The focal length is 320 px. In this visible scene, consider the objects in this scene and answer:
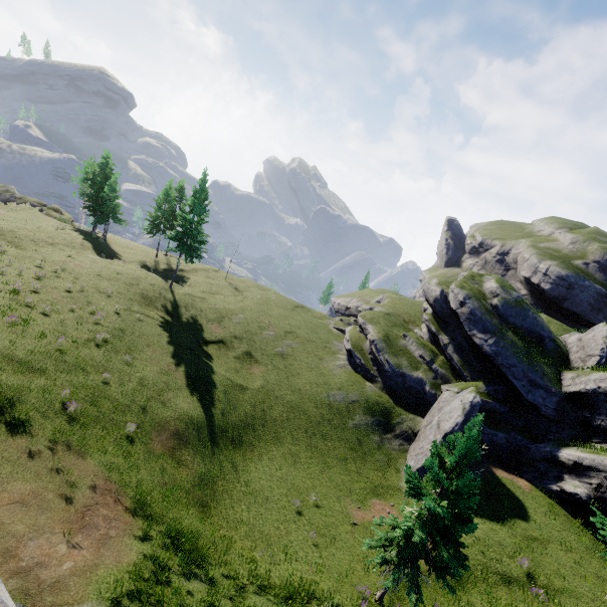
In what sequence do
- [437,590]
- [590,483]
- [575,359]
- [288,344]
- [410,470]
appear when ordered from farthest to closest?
[288,344], [575,359], [590,483], [437,590], [410,470]

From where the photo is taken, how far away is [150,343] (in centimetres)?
2907

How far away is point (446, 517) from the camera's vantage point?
1297 cm

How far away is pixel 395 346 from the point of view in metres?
37.3

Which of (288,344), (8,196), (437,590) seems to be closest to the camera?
(437,590)

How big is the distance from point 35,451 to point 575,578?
2961cm

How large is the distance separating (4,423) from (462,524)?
2077 centimetres

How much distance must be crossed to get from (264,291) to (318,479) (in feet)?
125

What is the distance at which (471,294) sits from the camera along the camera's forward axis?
111ft

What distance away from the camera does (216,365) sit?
31.2 meters

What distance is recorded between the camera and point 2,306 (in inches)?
847

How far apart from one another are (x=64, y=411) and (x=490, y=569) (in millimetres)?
26211

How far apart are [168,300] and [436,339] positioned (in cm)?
3179

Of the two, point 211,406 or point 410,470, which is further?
point 211,406

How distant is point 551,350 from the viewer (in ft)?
101

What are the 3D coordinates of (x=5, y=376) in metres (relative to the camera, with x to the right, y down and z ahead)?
(-14.93, 3.67, 16.19)

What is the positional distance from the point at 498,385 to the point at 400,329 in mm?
12767

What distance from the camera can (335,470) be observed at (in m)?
26.1

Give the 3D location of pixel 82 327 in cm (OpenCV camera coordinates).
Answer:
(-1656, 180, 2422)

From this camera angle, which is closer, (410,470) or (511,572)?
(410,470)

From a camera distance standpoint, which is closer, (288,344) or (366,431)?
(366,431)

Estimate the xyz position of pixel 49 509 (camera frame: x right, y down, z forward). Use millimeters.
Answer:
(-9561, 7760, 12177)

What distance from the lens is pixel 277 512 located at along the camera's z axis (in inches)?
814
